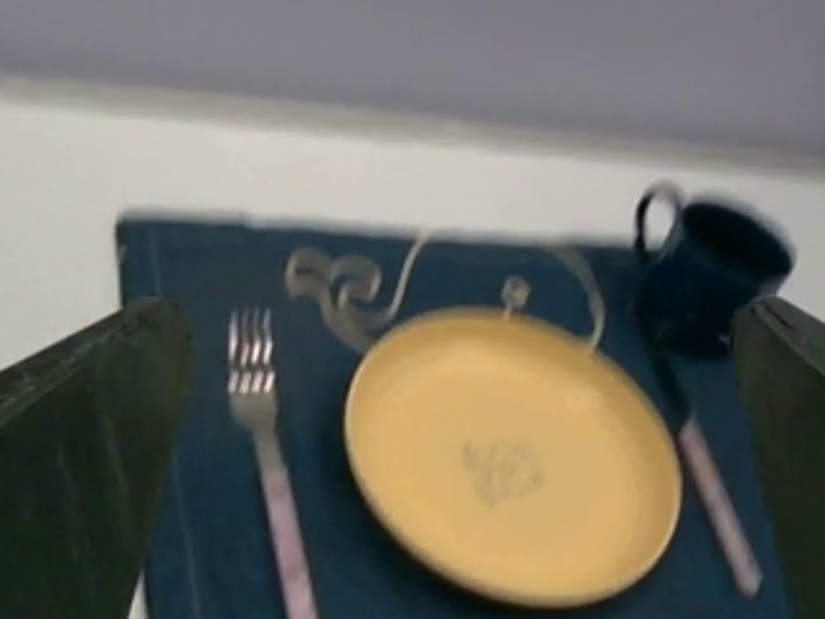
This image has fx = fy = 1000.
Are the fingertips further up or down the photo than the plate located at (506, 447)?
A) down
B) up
B)

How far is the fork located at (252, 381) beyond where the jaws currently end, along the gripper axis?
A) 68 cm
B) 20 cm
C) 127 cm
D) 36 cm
B)

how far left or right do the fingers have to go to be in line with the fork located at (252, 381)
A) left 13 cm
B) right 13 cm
A)

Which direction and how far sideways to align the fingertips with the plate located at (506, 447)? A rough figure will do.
Right 1 cm

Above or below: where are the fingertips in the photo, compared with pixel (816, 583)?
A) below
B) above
B)

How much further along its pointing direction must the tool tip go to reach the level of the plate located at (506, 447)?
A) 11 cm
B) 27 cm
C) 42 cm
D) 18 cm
D)

